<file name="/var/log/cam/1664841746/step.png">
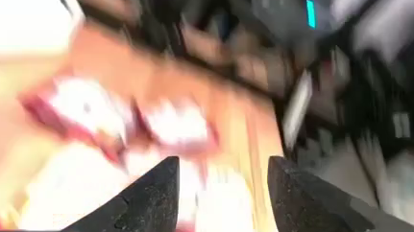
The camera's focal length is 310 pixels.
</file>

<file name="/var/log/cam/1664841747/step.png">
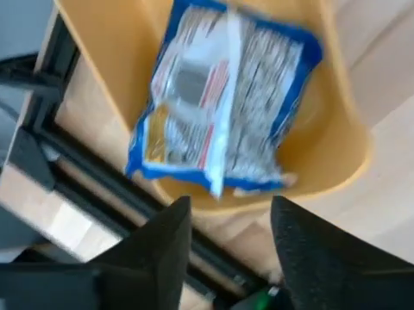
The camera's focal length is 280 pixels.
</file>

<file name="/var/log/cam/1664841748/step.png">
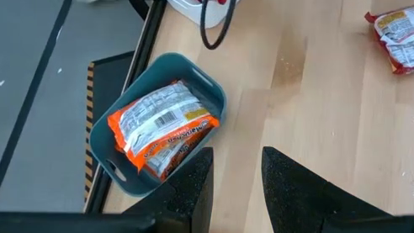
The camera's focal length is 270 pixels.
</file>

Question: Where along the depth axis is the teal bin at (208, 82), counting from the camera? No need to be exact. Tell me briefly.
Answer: Approximately 418 mm.

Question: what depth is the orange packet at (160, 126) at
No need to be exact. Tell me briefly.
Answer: Estimated at 383 mm.

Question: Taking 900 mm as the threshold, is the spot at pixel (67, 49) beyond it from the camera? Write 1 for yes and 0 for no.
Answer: 1

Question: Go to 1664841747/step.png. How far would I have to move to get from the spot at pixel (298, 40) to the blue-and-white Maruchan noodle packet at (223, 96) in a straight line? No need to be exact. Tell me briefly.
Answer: I get 66 mm.

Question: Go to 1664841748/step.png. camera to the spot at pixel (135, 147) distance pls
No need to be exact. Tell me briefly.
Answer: Its depth is about 385 mm.

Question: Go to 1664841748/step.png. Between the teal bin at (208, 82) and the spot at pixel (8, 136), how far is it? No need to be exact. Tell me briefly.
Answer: Approximately 1717 mm.

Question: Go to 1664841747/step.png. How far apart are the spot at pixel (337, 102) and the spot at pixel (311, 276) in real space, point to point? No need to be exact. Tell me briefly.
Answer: About 158 mm apart.

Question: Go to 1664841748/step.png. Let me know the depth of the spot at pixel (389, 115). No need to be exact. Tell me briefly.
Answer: Depth: 401 mm.

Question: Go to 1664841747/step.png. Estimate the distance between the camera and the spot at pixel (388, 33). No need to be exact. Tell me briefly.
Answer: Roughly 195 mm.

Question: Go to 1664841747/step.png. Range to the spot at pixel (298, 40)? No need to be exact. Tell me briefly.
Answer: It's roughly 185 mm from the lens.

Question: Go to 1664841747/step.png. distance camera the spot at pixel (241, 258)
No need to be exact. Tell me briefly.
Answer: Roughly 332 mm from the viewpoint.

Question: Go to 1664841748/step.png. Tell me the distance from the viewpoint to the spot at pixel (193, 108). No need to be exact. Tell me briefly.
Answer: Close to 402 mm.

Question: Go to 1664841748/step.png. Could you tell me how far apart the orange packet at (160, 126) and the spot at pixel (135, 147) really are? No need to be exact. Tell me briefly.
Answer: It's about 46 mm.

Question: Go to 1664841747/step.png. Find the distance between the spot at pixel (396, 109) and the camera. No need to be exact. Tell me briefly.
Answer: 216 mm from the camera.

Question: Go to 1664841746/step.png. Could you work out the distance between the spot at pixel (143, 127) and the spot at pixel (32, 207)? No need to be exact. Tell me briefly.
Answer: It comes to 210 mm.

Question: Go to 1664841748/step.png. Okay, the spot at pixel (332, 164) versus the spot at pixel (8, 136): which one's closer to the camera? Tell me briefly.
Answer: The spot at pixel (332, 164).

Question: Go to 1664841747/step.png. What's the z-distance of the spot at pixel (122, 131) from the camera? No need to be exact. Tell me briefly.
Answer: About 287 mm.

